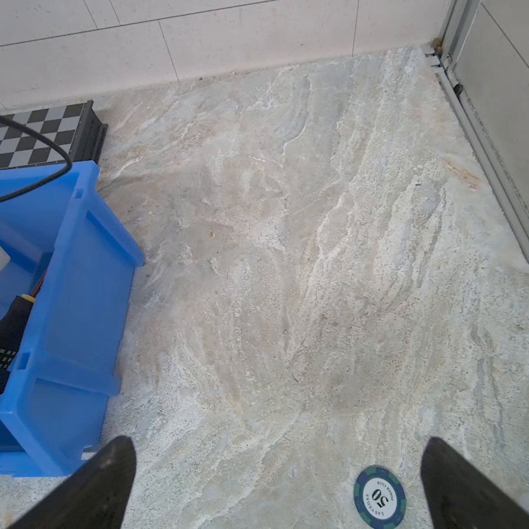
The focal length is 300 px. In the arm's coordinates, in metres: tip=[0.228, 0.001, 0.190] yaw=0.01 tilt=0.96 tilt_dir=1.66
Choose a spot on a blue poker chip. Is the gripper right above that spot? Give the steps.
Blue poker chip: at (380, 493)
Where the gripper would land: (296, 446)
Gap right in the image ≈ 0.067 m
Gap up in the image ≈ -0.032 m
Image right, in the arm's axes = (cos(yaw), sin(yaw)) = (cos(0.01), sin(0.01)) = (1.000, 0.010)
Image up, in the arm's axes = (-sin(yaw), cos(yaw)) = (-0.010, 1.000)
Move = gap right × image right + gap up × image up = 0.067 × (1.000, 0.010) + (-0.032) × (-0.010, 1.000) = (0.067, -0.031) m
Target = tip + move = (0.228, 0.001) + (0.067, -0.031) = (0.295, -0.030) m
Length of the move = √(0.067² + (-0.031)²) = 0.074 m
Lined up (within 0.02 m)? 0.074 ≥ 0.02, so no
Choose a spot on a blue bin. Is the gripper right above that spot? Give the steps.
Blue bin: at (39, 437)
Where the gripper would land: (296, 446)
Gap right in the image ≈ -0.174 m
Gap up in the image ≈ 0.006 m
Image right, in the arm's axes = (cos(yaw), sin(yaw)) = (cos(0.01), sin(0.01)) = (1.000, 0.010)
Image up, in the arm's axes = (-sin(yaw), cos(yaw)) = (-0.010, 1.000)
Move = gap right × image right + gap up × image up = -0.174 × (1.000, 0.010) + 0.006 × (-0.010, 1.000) = (-0.174, 0.004) m
Target = tip + move = (0.228, 0.001) + (-0.174, 0.004) = (0.054, 0.005) m
Length of the move = √((-0.174)² + 0.004²) = 0.174 m
Lined up (within 0.02 m)? 0.174 ≥ 0.02, so no
